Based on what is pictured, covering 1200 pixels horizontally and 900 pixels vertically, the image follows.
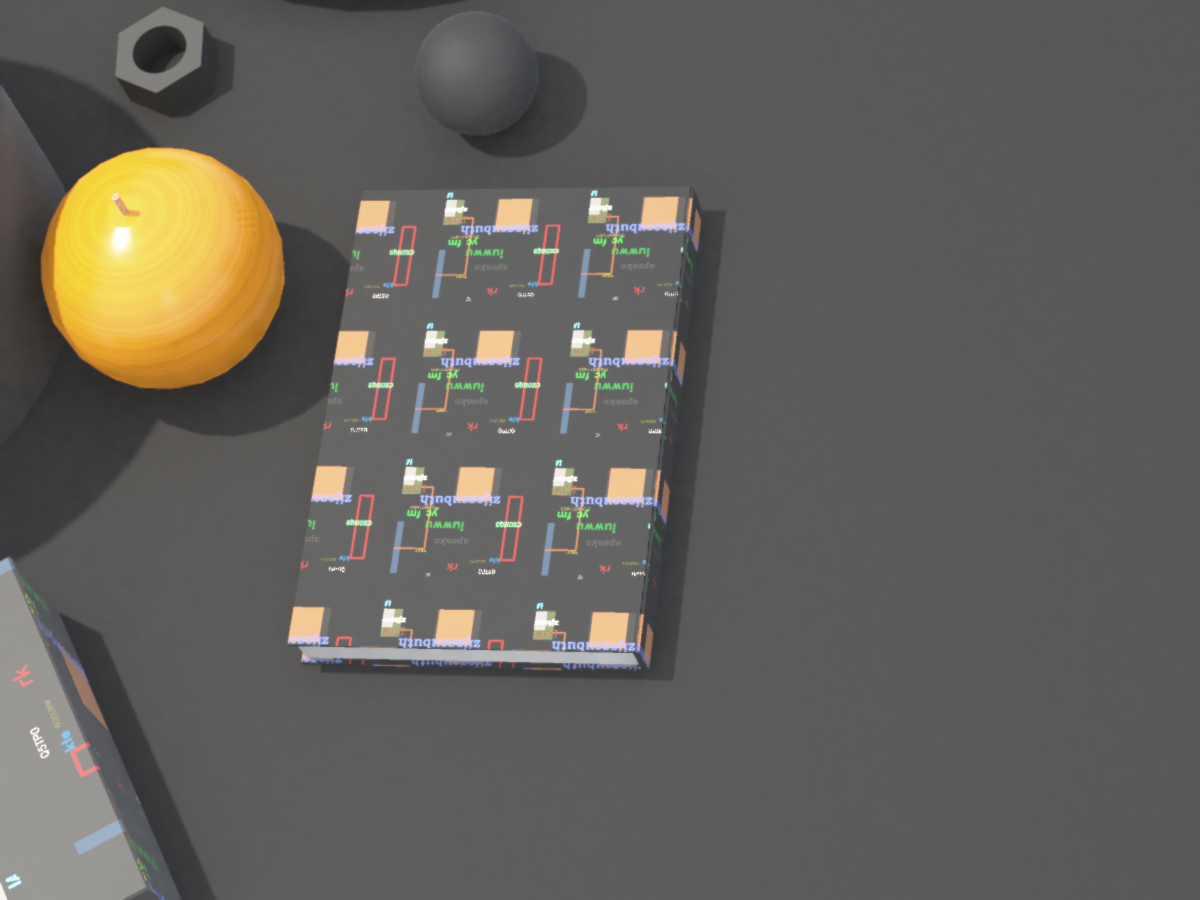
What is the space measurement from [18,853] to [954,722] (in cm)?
29.3

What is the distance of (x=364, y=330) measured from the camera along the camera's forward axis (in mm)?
1151

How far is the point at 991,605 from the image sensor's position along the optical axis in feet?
3.521

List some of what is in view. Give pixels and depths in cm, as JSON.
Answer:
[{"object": "nut", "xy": [157, 44], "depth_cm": 123.5}]

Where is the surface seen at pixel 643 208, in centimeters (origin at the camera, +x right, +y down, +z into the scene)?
(1.5, -8.1, 114.8)

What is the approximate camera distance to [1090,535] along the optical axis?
1.076 metres

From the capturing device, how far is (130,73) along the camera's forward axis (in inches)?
48.03

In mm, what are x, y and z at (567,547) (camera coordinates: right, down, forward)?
(-10, 31, 1097)

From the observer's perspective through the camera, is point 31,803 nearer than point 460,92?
Yes

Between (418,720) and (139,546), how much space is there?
0.403ft

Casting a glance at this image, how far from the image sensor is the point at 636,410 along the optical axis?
1114 millimetres

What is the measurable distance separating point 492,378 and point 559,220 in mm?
62

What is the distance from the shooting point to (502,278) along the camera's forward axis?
1.148 meters

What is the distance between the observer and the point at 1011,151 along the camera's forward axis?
114.6 centimetres

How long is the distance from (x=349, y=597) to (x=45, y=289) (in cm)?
15.0

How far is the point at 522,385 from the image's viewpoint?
112.8cm

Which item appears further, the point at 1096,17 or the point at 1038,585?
the point at 1096,17
